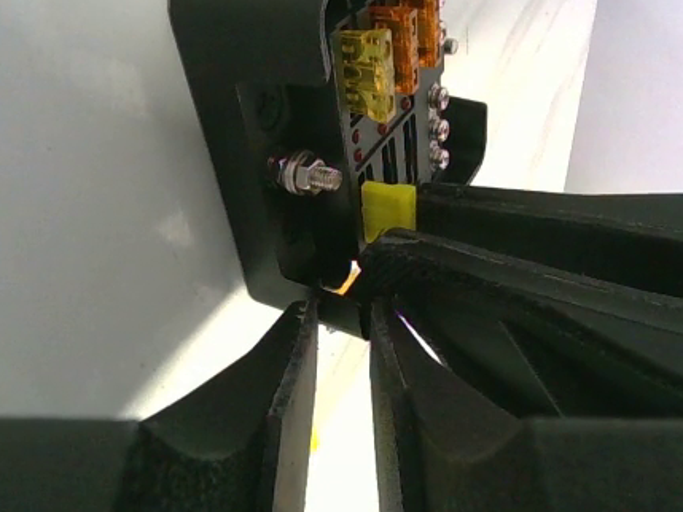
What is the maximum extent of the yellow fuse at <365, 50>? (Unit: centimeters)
around 1.7 centimeters

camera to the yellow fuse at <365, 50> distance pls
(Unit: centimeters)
around 12.1 centimeters

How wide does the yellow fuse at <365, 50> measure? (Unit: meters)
around 0.011 meters

